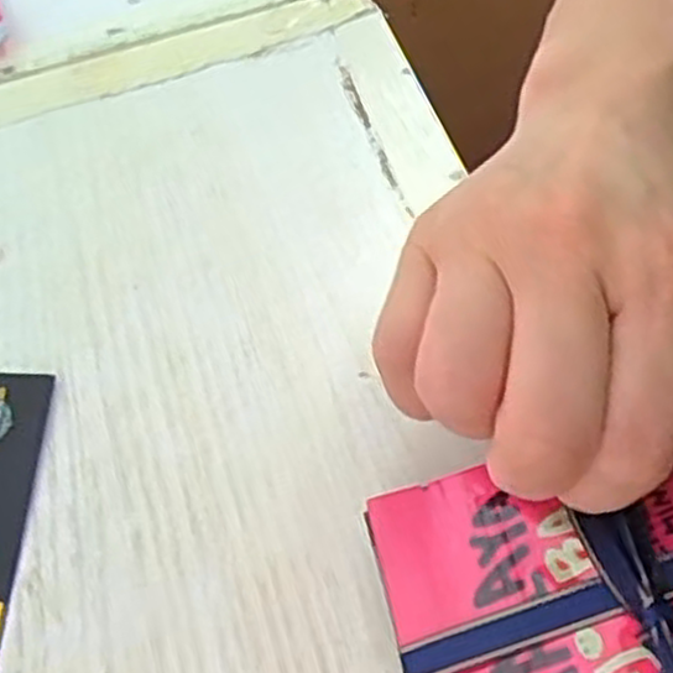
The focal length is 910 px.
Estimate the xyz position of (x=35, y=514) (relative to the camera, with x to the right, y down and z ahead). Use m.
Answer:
(-0.084, 0.048, 0.261)

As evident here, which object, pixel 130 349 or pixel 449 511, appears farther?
pixel 130 349

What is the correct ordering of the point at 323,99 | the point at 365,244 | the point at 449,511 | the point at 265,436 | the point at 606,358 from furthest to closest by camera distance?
1. the point at 323,99
2. the point at 365,244
3. the point at 265,436
4. the point at 449,511
5. the point at 606,358

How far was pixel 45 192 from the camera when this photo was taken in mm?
320

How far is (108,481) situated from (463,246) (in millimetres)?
126

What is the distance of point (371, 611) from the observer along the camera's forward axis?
0.24 metres

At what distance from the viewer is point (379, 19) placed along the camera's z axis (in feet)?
1.15

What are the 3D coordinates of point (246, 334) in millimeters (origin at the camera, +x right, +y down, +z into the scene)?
(-28, -1, 284)

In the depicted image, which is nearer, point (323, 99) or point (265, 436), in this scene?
point (265, 436)

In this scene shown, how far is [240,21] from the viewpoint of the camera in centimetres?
35.5

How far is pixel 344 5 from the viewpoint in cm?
35.5

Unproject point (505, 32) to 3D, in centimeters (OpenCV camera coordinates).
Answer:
(18.2, -32.6, 93.6)

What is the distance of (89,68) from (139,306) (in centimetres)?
11.8

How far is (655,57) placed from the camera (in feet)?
0.78

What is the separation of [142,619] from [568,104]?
17.5 centimetres

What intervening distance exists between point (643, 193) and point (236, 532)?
5.44 inches

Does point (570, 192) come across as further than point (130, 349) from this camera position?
No

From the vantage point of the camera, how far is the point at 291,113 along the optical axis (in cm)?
33.0

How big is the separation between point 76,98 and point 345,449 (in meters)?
0.18

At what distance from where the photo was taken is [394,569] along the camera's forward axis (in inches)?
9.24

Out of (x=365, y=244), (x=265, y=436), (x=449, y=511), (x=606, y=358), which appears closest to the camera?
(x=606, y=358)

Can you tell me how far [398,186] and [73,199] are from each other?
115 mm

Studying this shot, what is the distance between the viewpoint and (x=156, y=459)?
26.7cm
